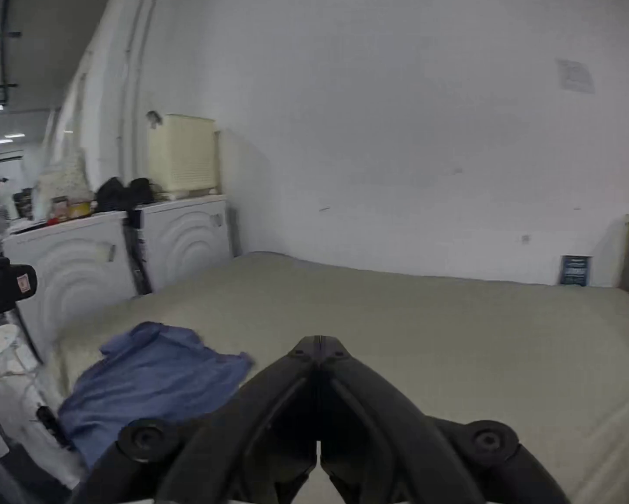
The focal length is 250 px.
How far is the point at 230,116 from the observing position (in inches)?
54.47

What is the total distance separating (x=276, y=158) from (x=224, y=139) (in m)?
0.466

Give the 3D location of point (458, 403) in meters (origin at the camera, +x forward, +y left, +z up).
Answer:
(0.370, -0.273, -0.299)

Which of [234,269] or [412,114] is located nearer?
[412,114]

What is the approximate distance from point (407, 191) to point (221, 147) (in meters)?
1.212

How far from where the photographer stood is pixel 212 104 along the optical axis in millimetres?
1427

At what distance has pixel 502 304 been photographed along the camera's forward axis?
0.693 m

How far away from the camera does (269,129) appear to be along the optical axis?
1278mm

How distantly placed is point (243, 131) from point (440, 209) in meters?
1.198

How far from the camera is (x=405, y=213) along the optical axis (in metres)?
1.063

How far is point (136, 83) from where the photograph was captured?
51.81 inches

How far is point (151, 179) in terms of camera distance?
1.247m

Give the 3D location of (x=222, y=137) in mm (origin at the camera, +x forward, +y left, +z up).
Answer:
(1451, 617, 749)

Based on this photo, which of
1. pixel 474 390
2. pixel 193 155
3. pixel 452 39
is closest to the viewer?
pixel 474 390

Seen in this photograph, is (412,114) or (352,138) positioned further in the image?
(352,138)

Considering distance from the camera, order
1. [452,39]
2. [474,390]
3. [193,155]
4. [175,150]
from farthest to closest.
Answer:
[193,155] → [175,150] → [452,39] → [474,390]

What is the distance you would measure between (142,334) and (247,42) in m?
1.691

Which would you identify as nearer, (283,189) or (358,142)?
(358,142)

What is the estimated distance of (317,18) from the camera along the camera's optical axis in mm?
955

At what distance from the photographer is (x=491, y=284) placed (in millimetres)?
857

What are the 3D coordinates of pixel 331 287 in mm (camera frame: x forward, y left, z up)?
(960, -67, -137)

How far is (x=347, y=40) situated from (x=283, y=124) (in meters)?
0.580

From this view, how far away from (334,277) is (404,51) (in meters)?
1.105
